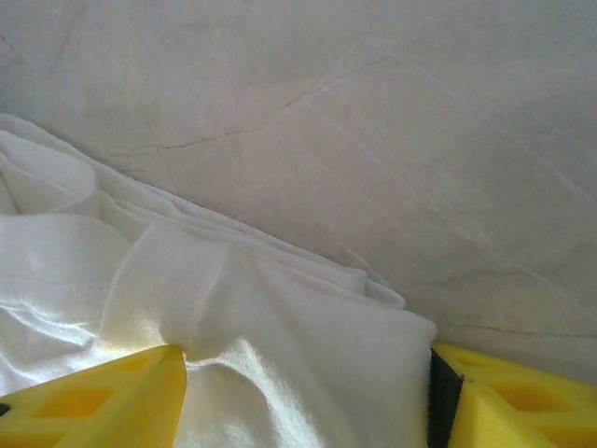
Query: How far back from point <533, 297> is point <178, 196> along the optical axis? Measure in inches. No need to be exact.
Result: 2
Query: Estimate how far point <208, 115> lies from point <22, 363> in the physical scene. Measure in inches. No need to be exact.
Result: 4
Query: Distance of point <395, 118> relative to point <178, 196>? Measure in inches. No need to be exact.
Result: 3
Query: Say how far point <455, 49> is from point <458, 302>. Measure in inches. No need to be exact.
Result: 2
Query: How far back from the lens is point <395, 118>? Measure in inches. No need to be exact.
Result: 3
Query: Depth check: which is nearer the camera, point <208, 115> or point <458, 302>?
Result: point <458, 302>
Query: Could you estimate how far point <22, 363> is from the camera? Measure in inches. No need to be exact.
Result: 5
